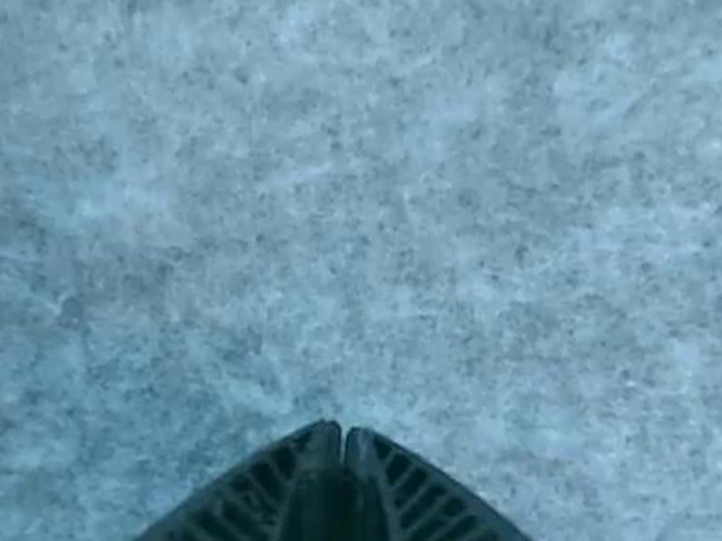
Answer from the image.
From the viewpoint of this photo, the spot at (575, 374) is 0.135m away.
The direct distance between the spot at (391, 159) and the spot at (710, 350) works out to 0.063m.
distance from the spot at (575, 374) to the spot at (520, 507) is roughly 0.024m
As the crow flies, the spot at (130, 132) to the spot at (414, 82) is 0.052m.
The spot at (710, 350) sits 0.133m from the camera.
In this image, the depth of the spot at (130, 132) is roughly 0.151m.
